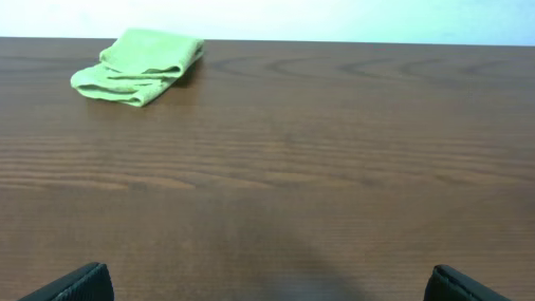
Q1. how far left or right do the fingers have to go to be in line with the cloth at (149, 58)
I need it in cm.
A1. left 15.4

Q2. how far ahead along the gripper direction is the cloth at (149, 58)
I need it in cm. Number only.
A2. 39.6

